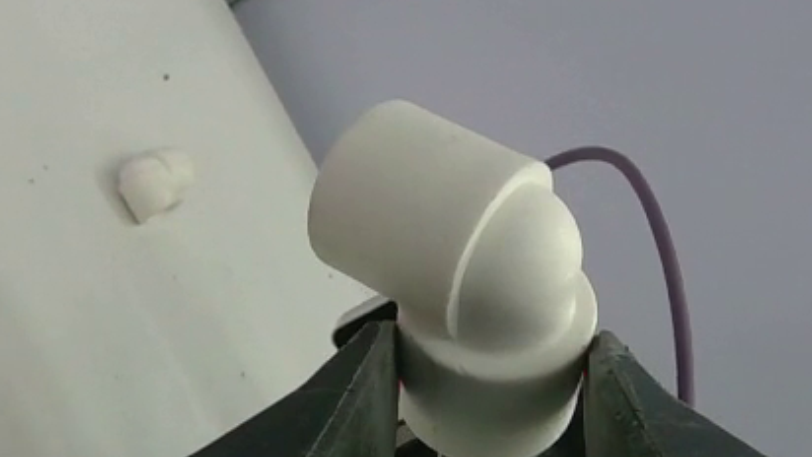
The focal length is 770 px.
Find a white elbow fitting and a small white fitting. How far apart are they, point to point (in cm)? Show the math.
White elbow fitting: at (454, 280), depth ~ 12.3 cm
Small white fitting: at (160, 182), depth ~ 54.6 cm
Offset in the image plane ~ 23.1 cm
Depth offset = 54.6 - 12.3 = 42.3 cm
Distance = sqrt(offset in the image plane**2 + depth offset**2) = sqrt(23.1**2 + 42.3**2) = 48.2 cm
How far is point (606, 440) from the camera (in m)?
0.106
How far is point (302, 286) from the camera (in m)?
0.704
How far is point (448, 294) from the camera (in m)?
0.123
